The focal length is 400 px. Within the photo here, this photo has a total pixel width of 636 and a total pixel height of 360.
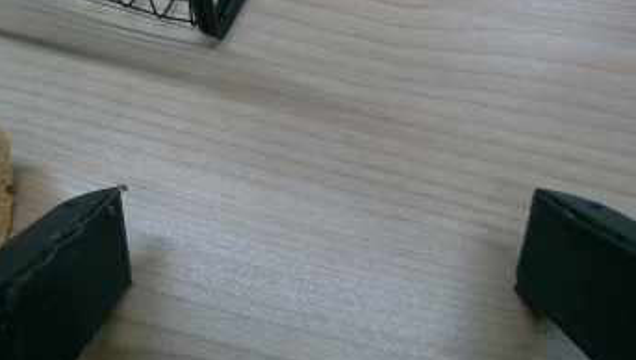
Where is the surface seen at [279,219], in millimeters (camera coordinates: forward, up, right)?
(103, -10, -10)

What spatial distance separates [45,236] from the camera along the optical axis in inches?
2.34

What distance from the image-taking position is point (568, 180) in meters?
0.113

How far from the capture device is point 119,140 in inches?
4.33

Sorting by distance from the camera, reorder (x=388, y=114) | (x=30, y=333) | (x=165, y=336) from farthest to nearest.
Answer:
(x=388, y=114)
(x=165, y=336)
(x=30, y=333)

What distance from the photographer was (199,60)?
0.406ft

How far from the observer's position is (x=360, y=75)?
0.125 metres

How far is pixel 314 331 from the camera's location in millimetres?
92

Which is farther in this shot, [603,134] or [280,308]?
[603,134]

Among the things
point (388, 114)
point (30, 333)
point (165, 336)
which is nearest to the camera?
point (30, 333)

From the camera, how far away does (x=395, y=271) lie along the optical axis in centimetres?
9.9

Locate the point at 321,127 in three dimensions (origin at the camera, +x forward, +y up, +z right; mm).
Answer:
(116, 15, 1)

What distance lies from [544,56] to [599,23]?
0.027m

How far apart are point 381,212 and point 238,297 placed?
42 millimetres

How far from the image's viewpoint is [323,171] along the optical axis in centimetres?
10.9

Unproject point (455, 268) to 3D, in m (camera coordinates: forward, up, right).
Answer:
(0.100, -0.021, 0.033)

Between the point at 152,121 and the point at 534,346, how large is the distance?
0.367 ft

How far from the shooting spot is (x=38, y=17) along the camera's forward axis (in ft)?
0.421

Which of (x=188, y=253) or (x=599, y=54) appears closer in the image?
(x=188, y=253)

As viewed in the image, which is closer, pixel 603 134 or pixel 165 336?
pixel 165 336

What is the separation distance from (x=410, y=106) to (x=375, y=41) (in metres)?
0.027

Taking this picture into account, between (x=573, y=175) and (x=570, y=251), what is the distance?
4.8 centimetres
